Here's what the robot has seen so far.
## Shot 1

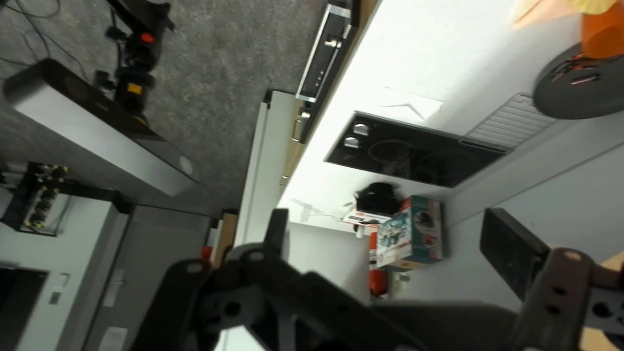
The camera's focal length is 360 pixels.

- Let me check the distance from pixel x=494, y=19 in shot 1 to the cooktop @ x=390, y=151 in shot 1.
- 0.54 metres
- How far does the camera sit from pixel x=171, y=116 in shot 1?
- 2.83 metres
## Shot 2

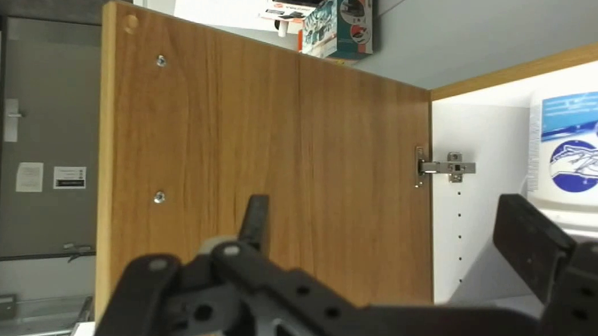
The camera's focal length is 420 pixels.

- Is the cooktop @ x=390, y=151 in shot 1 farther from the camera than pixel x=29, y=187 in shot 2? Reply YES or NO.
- NO
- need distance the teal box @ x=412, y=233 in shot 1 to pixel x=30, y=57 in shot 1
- 2.61 metres
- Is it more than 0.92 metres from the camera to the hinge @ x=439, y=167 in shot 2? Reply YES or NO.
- NO
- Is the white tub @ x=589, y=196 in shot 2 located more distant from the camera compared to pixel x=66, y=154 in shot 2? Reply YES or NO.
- NO
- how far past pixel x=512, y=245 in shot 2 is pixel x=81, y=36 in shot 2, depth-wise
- 4.05 metres
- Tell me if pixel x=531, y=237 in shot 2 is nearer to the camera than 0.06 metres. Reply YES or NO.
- NO
